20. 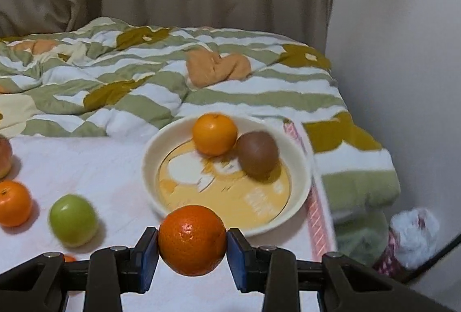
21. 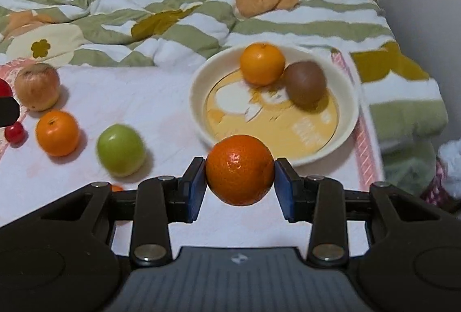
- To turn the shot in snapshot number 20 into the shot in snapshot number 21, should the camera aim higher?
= no
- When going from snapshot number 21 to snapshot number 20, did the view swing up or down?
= up
